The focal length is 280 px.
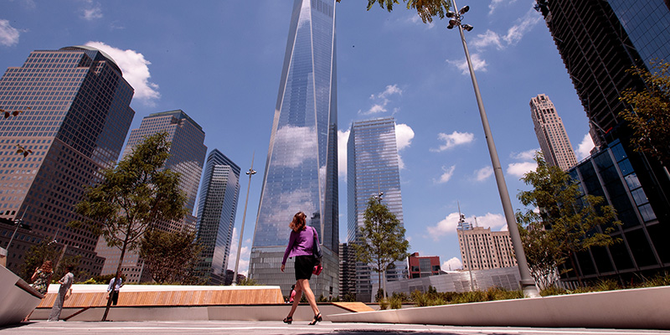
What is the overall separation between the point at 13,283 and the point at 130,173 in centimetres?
962

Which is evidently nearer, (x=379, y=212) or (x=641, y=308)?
(x=641, y=308)

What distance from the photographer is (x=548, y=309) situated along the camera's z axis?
4539 mm

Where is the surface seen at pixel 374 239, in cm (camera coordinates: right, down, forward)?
(336, 612, 2370)

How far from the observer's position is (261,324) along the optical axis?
668cm

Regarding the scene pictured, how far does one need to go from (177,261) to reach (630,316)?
35.8 meters

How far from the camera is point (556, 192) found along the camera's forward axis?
773 inches

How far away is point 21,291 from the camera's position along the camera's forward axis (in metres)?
4.94

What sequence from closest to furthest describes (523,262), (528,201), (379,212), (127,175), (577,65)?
(523,262)
(127,175)
(528,201)
(379,212)
(577,65)

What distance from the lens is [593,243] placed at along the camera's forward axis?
18375mm

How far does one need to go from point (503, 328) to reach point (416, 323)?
325cm

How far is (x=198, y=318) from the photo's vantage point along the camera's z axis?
11633 millimetres

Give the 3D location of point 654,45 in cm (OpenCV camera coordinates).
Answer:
(5219, -1991, 4584)

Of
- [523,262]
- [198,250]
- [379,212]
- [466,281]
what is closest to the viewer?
[523,262]

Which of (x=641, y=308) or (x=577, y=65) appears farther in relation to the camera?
(x=577, y=65)

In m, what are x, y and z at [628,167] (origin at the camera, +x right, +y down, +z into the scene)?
(42.17, -0.06, 40.31)

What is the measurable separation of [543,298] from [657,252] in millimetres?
50638

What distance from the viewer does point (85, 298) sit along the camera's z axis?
13641 mm

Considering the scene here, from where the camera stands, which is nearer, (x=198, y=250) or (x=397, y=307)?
(x=397, y=307)

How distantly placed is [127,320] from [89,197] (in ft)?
19.7

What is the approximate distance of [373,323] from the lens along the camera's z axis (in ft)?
27.3

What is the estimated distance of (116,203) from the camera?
1327 centimetres

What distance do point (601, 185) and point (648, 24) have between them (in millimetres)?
28575
